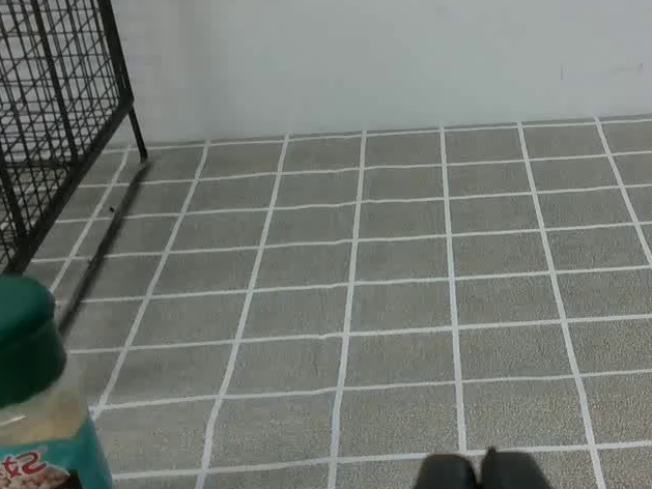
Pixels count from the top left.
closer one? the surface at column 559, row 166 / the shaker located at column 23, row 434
the shaker located at column 23, row 434

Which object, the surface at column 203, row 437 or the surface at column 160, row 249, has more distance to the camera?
the surface at column 160, row 249

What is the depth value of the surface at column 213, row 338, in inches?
16.5 in

